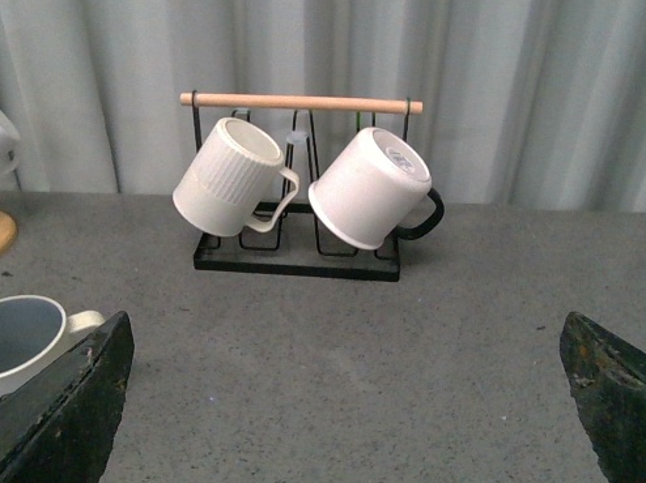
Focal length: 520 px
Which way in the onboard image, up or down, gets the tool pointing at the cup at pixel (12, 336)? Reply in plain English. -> Down in the wrist-cam view.
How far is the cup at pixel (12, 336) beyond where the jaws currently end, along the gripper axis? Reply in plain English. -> It's 21.7cm.
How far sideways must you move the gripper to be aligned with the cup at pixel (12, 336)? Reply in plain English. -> Looks like 22.4cm to the left.
